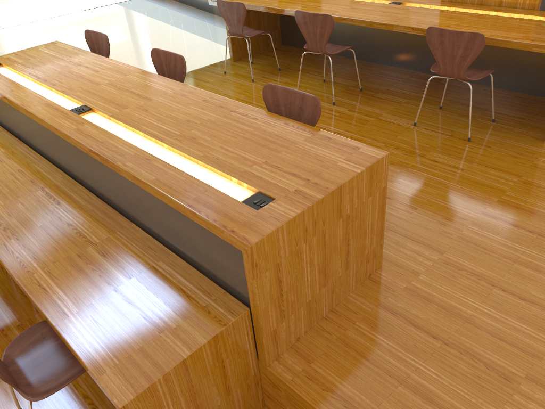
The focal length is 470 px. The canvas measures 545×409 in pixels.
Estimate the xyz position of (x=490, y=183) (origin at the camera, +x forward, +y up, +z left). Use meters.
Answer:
(2.71, 0.12, -1.25)

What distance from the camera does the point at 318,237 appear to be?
1.74m

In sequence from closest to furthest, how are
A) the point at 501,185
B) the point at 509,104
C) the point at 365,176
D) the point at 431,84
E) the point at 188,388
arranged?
the point at 188,388 → the point at 365,176 → the point at 501,185 → the point at 509,104 → the point at 431,84

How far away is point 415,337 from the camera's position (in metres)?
1.87

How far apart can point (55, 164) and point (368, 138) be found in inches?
79.8

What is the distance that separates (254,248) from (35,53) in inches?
118

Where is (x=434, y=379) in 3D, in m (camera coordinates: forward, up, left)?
(1.71, -0.64, -0.59)

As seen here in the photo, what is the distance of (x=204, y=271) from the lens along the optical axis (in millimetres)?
1859

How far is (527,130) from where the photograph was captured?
10.5 ft

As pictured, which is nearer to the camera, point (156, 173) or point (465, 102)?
point (156, 173)

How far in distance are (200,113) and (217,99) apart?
180 mm

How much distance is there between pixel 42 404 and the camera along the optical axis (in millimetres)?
2118

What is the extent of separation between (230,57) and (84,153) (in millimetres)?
3021

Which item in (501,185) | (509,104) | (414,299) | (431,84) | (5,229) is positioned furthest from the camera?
(431,84)

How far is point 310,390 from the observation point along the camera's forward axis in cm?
172

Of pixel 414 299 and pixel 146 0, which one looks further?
pixel 146 0

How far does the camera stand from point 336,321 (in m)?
1.97

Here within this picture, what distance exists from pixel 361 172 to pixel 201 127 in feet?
2.77

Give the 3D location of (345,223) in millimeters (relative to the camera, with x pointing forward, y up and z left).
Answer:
(1842, -76, -286)

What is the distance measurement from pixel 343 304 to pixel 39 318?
65.4 inches

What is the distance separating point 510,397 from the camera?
1630 mm

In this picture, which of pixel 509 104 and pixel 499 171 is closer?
pixel 499 171

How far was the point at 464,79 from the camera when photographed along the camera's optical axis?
9.90 ft
